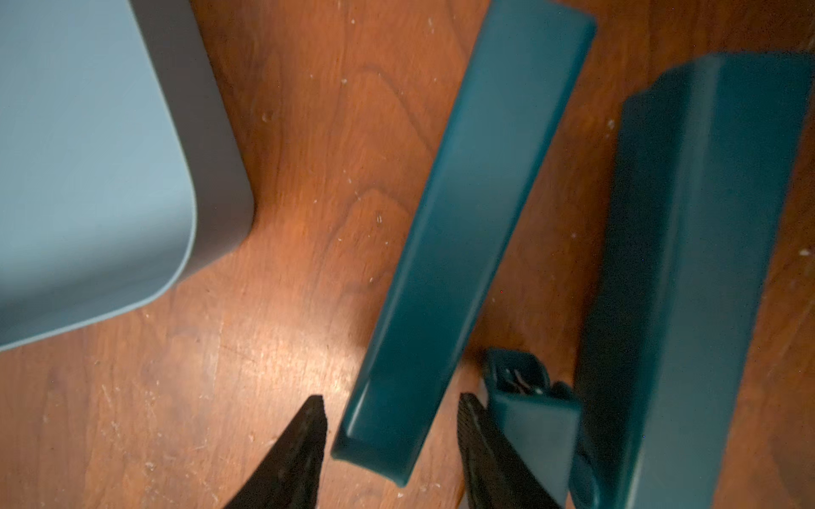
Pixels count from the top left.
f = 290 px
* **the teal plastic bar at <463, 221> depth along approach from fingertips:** 0.013 m
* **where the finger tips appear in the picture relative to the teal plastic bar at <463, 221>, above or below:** below
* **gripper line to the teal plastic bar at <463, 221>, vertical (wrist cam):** up by 0.059 m
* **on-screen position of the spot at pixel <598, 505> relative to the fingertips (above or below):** below
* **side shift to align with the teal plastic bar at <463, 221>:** right by 0.018 m
